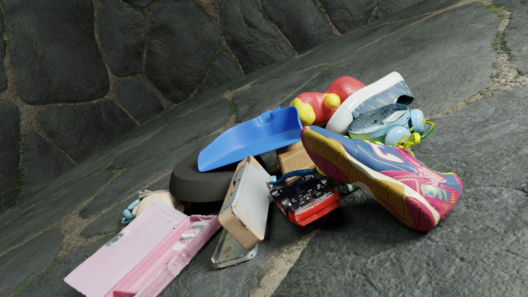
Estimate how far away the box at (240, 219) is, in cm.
65.5
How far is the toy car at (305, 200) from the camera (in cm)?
61.6
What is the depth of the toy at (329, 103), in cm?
93.2
